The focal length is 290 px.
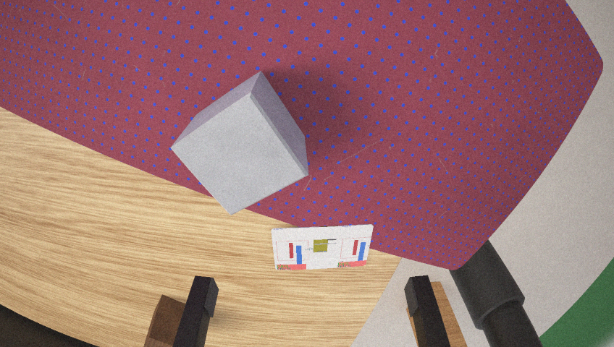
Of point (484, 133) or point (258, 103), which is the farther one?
point (484, 133)

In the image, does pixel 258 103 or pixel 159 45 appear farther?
pixel 159 45

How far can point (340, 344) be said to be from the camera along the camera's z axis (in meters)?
0.365

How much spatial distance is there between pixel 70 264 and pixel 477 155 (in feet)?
1.479

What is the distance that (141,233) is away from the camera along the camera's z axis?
0.775 feet

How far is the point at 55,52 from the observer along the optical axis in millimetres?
144

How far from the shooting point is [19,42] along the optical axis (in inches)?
5.20

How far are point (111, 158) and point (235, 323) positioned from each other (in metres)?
0.244

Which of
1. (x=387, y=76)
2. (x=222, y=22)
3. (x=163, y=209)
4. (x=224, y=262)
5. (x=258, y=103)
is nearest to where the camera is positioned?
(x=258, y=103)

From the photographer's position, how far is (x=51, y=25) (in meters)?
0.133

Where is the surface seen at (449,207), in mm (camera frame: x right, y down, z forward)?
(126, 30, 236)

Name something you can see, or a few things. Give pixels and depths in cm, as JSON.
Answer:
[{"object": "block", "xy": [244, 145], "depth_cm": 13.8}, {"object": "card", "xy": [321, 246], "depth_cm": 24.9}]

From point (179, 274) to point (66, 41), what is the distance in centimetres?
23.7

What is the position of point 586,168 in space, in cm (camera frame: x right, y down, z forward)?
(196.9, -3.8, 138.6)

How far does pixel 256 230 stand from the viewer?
239 millimetres

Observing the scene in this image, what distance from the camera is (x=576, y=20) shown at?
145 millimetres

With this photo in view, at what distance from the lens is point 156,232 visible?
0.236 metres

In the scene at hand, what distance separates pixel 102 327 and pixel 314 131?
46.3cm
